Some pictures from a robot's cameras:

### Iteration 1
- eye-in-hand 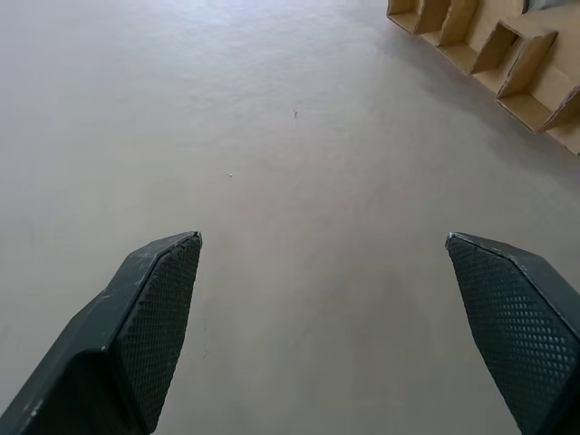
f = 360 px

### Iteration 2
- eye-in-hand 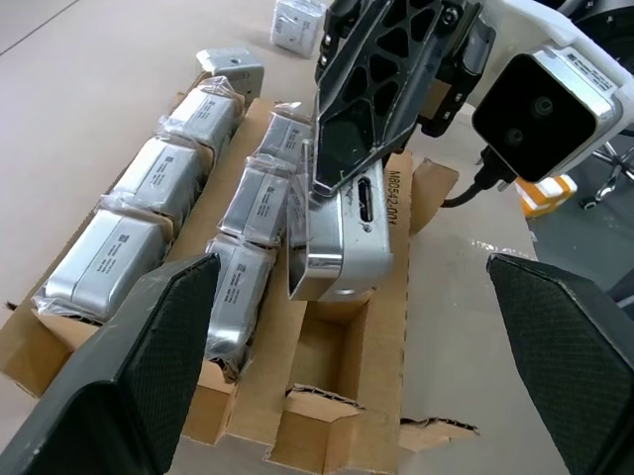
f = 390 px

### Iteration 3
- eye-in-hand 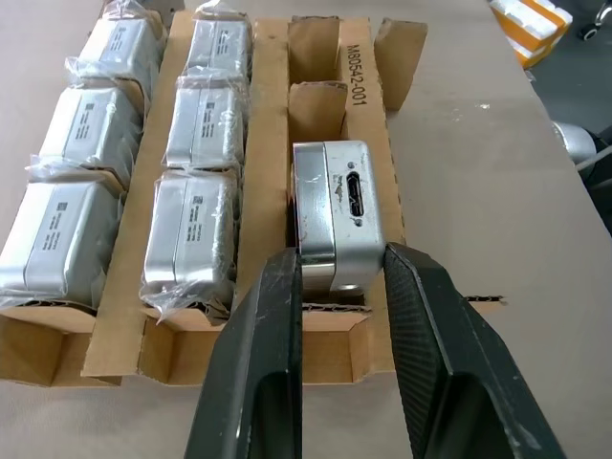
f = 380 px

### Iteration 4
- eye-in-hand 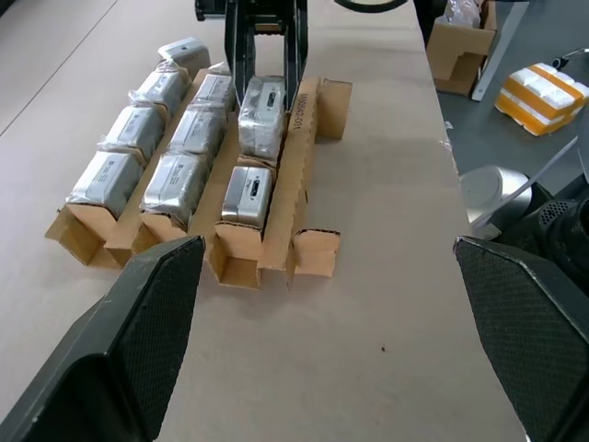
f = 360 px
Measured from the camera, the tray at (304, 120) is 26.2 cm away.
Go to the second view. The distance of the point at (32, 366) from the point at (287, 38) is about 30.9 cm.
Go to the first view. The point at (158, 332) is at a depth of 7.1 cm.
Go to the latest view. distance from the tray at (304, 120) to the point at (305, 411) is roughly 18.7 cm
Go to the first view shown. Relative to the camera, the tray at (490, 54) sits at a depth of 16.8 cm.
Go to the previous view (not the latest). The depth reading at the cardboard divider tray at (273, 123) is 16.0 cm.
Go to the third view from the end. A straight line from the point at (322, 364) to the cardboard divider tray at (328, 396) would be 4.7 cm long.
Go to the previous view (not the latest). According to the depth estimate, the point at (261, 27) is 19.1 cm from the camera.
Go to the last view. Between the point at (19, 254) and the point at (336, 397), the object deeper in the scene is the point at (19, 254).
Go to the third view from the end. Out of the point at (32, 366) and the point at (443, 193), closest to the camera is the point at (32, 366).
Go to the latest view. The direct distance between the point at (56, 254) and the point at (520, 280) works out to 25.8 cm.
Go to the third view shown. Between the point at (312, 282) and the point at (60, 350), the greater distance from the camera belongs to the point at (60, 350).
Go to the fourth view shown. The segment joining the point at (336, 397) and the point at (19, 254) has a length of 21.7 cm.
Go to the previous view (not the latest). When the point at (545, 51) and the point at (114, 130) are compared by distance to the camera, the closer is the point at (114, 130).
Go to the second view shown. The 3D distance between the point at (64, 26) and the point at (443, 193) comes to 29.1 cm.
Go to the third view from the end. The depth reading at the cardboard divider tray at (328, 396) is 13.5 cm.
